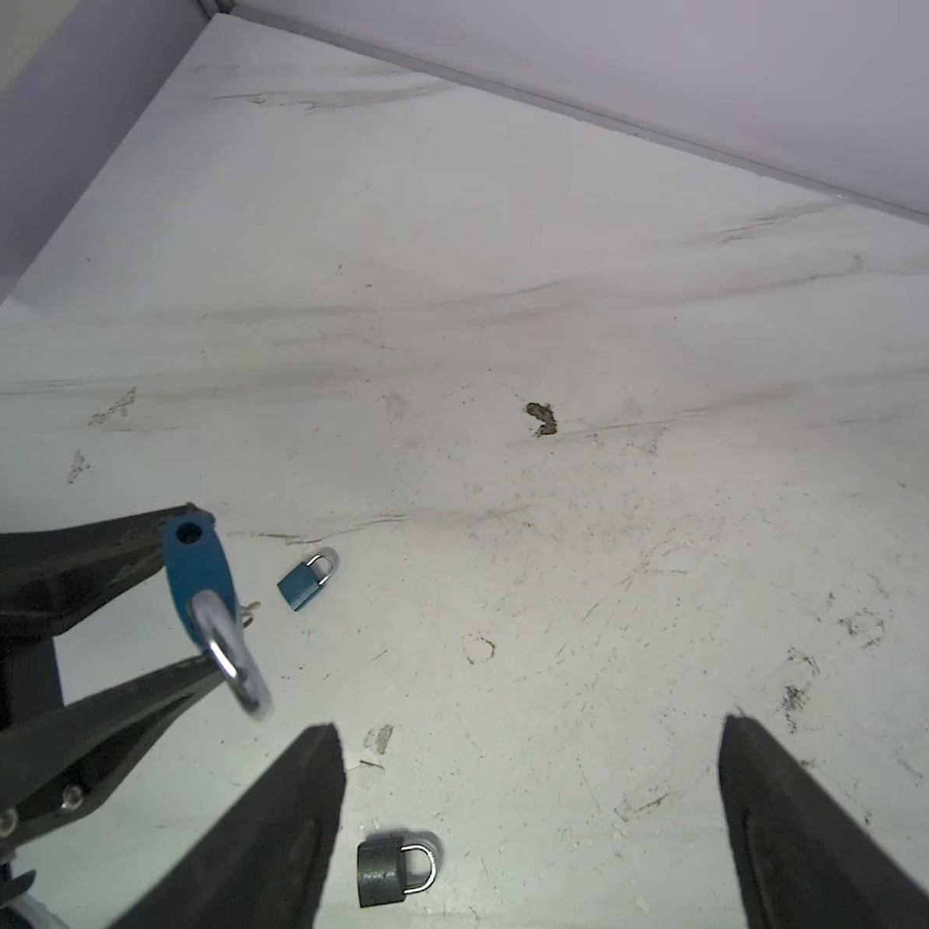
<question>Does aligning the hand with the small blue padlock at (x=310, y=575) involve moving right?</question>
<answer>no</answer>
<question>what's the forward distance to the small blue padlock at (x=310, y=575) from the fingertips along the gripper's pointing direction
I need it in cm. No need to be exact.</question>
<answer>about 25 cm</answer>
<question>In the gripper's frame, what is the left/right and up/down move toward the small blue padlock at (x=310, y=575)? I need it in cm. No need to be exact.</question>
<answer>left 16 cm / down 17 cm</answer>
